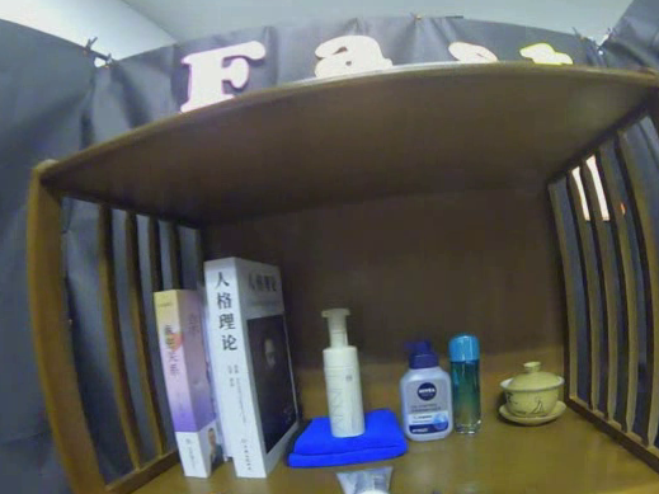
- In this picture, how far from the camera is the spot at column 170, row 108 (cm)?
- About 114.9 centimetres.
- What's the depth of the saucer @ column 533, row 420 in this frame (cm)?
- About 42.6 centimetres.
- What's farther from the viewpoint: the tabletop @ column 527, row 488 or the squat white bottle @ column 424, row 394?
- The squat white bottle.
- Estimate the depth separation of the spot at column 493, row 399 relative to the slatted wooden hutch @ column 347, row 130. Use cm.
- About 14.4 centimetres.
